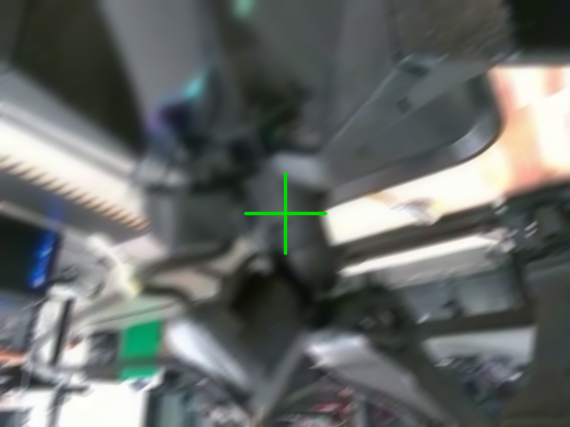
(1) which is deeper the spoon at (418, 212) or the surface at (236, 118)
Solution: the spoon at (418, 212)
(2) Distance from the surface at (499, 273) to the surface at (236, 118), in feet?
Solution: 12 feet
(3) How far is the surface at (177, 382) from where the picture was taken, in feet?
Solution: 16 feet
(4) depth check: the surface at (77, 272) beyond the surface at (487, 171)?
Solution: yes
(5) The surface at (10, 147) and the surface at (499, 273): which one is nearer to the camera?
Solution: the surface at (10, 147)
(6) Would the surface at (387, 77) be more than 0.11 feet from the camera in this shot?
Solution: yes
